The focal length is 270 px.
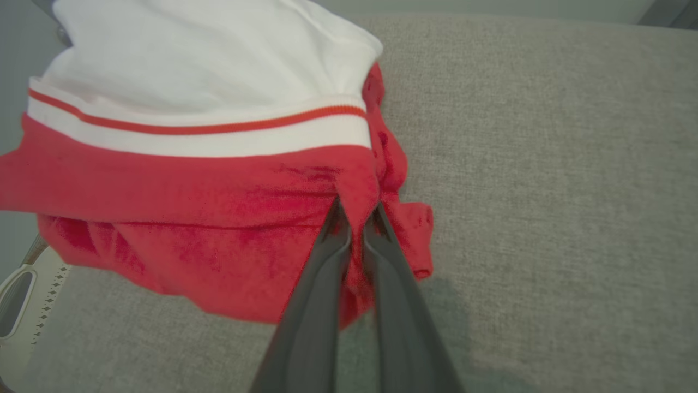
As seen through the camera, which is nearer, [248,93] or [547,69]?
[248,93]

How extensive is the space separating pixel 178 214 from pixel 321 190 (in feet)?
0.201

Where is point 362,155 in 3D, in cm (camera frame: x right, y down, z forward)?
(0.5, -1.1, 9.4)

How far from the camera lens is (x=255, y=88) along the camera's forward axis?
0.107 meters

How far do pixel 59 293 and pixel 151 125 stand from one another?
124 mm

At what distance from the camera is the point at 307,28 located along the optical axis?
0.382 ft

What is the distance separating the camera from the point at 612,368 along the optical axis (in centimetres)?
8.1

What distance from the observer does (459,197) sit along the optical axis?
11.3 cm

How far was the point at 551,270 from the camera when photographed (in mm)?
96

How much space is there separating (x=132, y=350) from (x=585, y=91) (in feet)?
0.807

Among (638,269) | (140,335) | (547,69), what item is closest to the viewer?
(638,269)

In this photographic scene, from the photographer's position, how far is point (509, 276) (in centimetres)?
9.8

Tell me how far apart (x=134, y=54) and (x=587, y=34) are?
23.2 cm

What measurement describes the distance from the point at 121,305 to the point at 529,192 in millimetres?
194

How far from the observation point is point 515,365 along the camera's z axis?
0.087 meters

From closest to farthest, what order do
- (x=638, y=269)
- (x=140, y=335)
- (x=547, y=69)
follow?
(x=638, y=269), (x=140, y=335), (x=547, y=69)

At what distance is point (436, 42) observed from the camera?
0.161 m

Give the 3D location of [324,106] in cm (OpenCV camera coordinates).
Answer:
(-0.9, -3.2, 10.3)

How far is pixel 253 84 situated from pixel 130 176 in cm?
6.4

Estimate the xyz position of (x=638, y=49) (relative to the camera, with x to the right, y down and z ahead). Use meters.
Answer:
(0.160, -0.076, 0.137)

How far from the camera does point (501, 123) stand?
126mm

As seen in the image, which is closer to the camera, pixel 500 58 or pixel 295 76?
pixel 295 76
